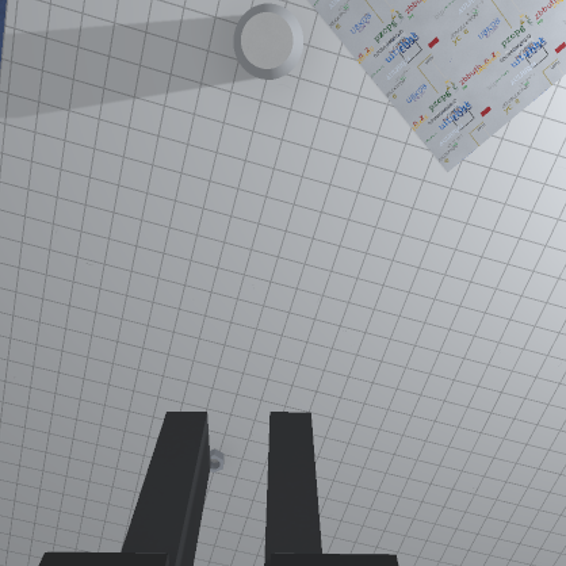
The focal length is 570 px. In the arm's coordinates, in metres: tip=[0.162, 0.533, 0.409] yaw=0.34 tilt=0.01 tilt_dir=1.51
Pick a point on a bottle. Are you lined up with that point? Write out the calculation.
Bottle: pixel (268, 41)
Spot straight below the gripper: (270, 160)
Gap right in the image ≈ 0.004 m
Gap up in the image ≈ 0.088 m
Image right, in the arm's axes = (cos(yaw), sin(yaw)) = (cos(0.34), sin(0.34)) = (0.943, 0.333)
Image up, in the arm's axes = (-sin(yaw), cos(yaw)) = (-0.333, 0.943)
Move = gap right × image right + gap up × image up = 0.004 × (0.943, 0.333) + 0.088 × (-0.333, 0.943) = (-0.026, 0.084) m
Target = tip + move = (0.162, 0.533) + (-0.026, 0.084) = (0.136, 0.617) m
Length of the move = √((-0.026)² + 0.084²) = 0.088 m
Lined up (within 0.02 m)? 0.088 ≥ 0.02, so no
